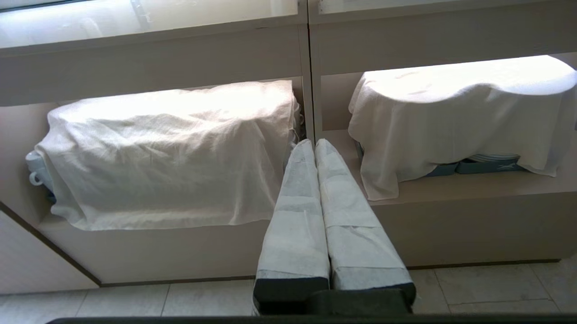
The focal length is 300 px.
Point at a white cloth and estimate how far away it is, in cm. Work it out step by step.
Position in the image: (165, 158)
Opposite edges: (50, 173), (286, 148)
Apparent span = √((286 - 50)² + (173 - 148)²) = 237 px
True span ≈ 66.8 cm
Distance = focal length · true span / apparent span = 300 · 66.8 / 237 = 84.6 cm
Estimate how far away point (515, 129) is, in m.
0.715
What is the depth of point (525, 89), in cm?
67.2
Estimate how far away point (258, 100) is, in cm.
81.0
